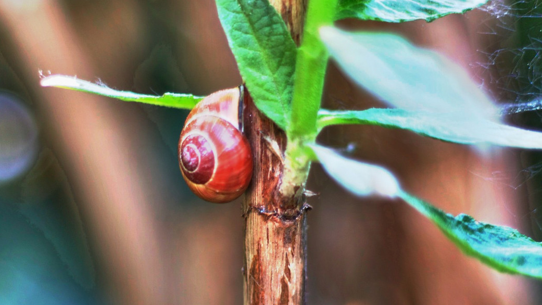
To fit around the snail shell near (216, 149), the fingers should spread 0.6 inches.
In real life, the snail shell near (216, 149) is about 0.9 inches long.
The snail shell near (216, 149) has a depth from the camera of 5.7 inches.
